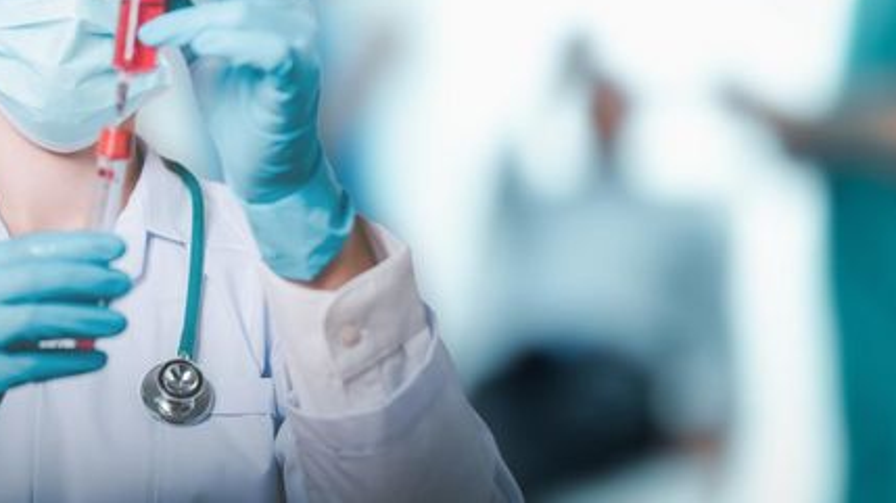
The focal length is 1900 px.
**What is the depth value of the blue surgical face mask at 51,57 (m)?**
Approx. 1.228 m

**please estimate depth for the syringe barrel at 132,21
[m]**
Approx. 1.137 m

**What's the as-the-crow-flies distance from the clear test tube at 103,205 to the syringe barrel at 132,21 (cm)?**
Approx. 11.5 cm

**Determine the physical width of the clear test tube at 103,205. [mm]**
Approx. 16 mm

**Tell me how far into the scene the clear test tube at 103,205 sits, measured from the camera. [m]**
Approx. 1.160 m

